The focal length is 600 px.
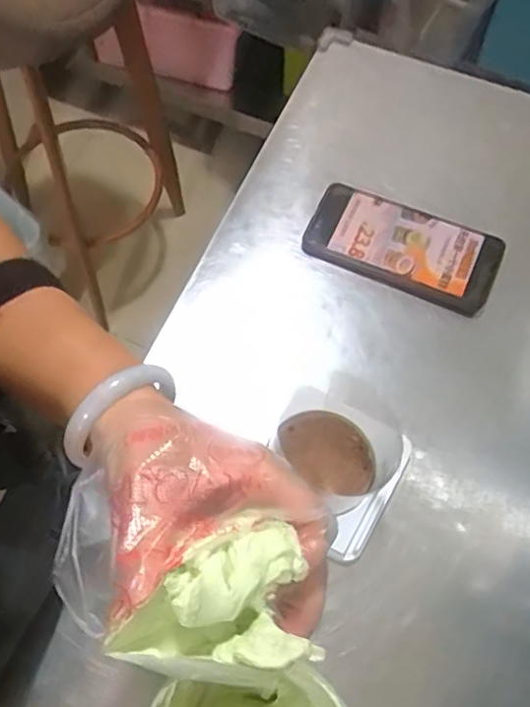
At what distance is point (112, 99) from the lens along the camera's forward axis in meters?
1.51

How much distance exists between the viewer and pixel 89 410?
283mm

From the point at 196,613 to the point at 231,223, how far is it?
410 millimetres

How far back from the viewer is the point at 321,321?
0.51 metres

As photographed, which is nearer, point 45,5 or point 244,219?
point 244,219

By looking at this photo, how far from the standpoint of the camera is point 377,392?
1.669 feet

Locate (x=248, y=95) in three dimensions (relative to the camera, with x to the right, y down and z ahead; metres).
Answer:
(-0.044, -0.574, 1.426)

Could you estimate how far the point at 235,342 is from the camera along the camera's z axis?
21.09 inches

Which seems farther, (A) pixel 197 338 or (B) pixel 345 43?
(B) pixel 345 43

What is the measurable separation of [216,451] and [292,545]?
0.05 m

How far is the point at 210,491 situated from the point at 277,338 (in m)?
0.30

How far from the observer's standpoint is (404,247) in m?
0.54

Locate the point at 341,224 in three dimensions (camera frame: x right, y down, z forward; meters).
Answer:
(0.064, -0.109, 0.546)

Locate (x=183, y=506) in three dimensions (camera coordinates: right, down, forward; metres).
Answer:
(-0.032, 0.061, 0.227)

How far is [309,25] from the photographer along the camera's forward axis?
1.12 meters

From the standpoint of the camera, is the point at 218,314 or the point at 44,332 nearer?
the point at 44,332

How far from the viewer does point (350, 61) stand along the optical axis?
0.68m

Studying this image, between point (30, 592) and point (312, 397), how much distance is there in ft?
0.91

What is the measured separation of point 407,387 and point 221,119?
1.21 metres

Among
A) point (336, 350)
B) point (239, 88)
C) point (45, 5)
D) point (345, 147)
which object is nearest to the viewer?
point (336, 350)

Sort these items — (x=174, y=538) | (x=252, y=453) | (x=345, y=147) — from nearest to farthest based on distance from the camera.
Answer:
(x=174, y=538), (x=252, y=453), (x=345, y=147)

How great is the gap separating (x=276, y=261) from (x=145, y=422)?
316 millimetres

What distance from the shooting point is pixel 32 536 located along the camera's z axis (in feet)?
1.15
